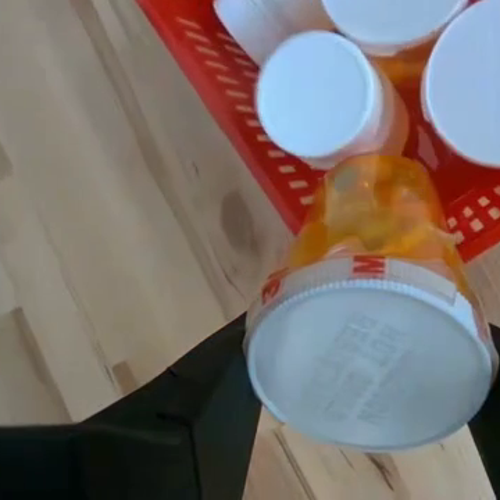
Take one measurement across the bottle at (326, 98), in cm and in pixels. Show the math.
Physical span: about 4.0 cm
Edges: (259, 112), (391, 85)
Span in the image = sqrt((391 - 259)^2 + (112 - 85)^2) = 135 px
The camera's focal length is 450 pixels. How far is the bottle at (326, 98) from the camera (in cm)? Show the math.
Depth = focal length * physical span / span in the image = 450 * 4.0 / 135 = 13.3 cm
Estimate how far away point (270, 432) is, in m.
0.23
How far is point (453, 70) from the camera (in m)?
0.12
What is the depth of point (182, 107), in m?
0.23
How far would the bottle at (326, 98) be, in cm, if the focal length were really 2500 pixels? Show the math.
Depth = focal length * physical span / span in the image = 2500 * 4.0 / 135 = 74.1 cm
